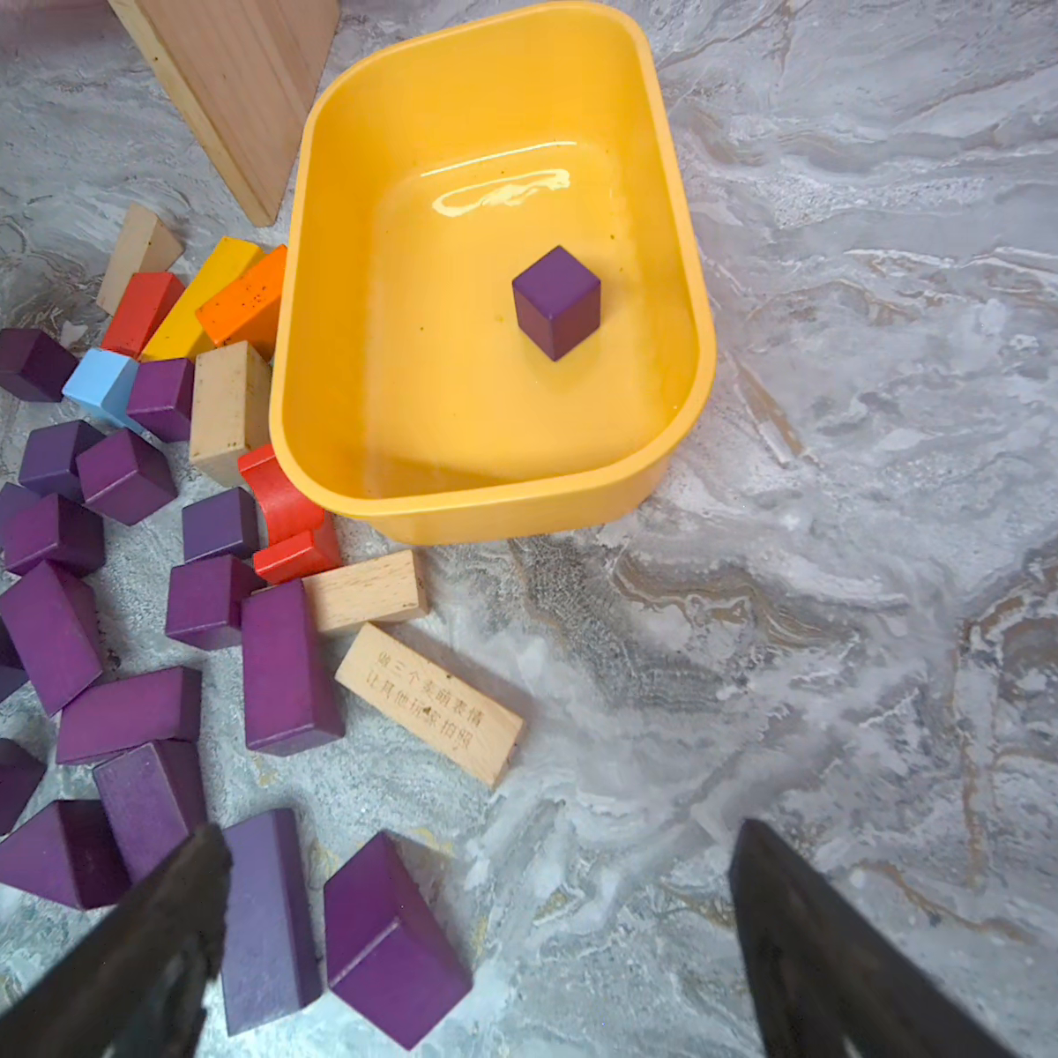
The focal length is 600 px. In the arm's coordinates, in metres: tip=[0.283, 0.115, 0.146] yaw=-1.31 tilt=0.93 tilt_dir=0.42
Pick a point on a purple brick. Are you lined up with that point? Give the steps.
Purple brick: pixel (395, 967)
Going straight down, the gripper lands at: (549, 840)
Gap right in the image ≈ -0.050 m
Gap up in the image ≈ -0.034 m
Image right, in the arm's axes = (cos(yaw), sin(yaw)) = (cos(-1.31), sin(-1.31)) = (0.258, -0.966)
Image up, in the arm's axes = (-sin(yaw), cos(yaw)) = (0.966, 0.258)
Move = gap right · image right + gap up · image up = -0.050 · (0.258, -0.966) + (-0.034) · (0.966, 0.258) = (-0.046, 0.040) m
New position = tip + move = (0.283, 0.115) + (-0.046, 0.040) = (0.237, 0.155) m
Length of the move = √((-0.046)² + 0.040²) = 0.061 m
Lined up (within 0.02 m)? 0.061 ≥ 0.02, so no
